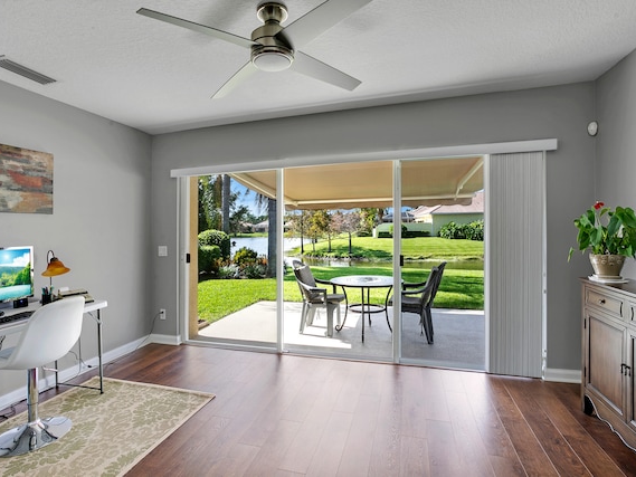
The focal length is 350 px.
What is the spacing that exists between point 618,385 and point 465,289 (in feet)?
4.90

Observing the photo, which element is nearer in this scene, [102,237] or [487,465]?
[487,465]

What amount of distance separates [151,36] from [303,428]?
9.19 feet

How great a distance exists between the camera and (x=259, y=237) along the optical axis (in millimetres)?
4205

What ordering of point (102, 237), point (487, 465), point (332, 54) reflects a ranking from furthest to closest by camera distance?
point (102, 237) > point (332, 54) > point (487, 465)

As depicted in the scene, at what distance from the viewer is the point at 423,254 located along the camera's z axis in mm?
3685

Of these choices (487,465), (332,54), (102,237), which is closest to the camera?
(487,465)

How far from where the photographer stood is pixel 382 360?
3.69 meters

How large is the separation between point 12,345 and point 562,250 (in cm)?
483

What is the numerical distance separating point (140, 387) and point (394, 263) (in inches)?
104

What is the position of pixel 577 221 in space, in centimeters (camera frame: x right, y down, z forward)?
(191, -12, 267)

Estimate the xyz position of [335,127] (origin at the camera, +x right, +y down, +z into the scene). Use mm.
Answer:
(186, -1169, 3743)

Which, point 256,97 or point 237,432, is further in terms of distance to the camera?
point 256,97

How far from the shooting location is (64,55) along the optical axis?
8.06ft

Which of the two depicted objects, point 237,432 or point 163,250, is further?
point 163,250

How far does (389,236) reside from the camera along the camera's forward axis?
3872mm

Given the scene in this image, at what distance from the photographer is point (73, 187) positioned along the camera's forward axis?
341 cm

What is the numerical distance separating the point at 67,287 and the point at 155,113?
1940mm

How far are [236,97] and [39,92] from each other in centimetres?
172

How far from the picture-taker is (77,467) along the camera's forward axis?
1995 mm

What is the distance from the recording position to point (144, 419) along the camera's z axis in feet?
8.27

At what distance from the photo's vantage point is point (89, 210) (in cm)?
360

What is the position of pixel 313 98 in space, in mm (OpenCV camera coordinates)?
(-46, -1340, 3391)
